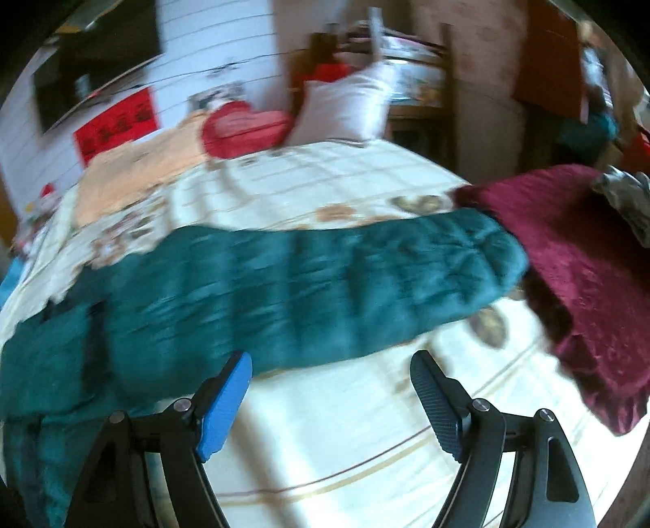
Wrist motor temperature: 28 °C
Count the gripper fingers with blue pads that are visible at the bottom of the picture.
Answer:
Two fingers
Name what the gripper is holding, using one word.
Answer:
Nothing
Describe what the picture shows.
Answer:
A robot gripper is open over a bed with a cream patterned cover, on which lie a teal quilted item, a dark red velvety cloth and some pillows.
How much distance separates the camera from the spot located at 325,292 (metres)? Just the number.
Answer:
0.199
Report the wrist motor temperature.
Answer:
The wrist motor temperature is 28 °C.
